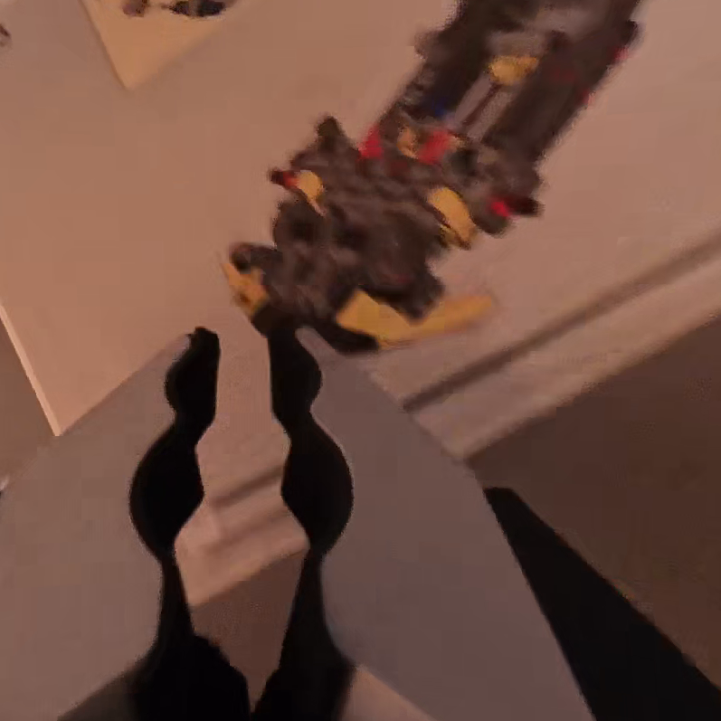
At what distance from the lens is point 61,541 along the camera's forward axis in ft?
0.27

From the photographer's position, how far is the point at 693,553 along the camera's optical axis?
160 millimetres

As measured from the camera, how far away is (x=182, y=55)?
7.80 inches

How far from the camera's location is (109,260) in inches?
7.68

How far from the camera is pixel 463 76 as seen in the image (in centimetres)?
18.0

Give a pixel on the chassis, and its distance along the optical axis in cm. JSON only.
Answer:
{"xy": [465, 120], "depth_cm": 17.9}

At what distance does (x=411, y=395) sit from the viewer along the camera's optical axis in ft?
0.57

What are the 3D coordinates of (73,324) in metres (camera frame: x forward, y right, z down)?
(0.195, -0.080, -0.010)

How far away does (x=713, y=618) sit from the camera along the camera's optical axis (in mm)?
157

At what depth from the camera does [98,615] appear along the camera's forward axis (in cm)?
7.2
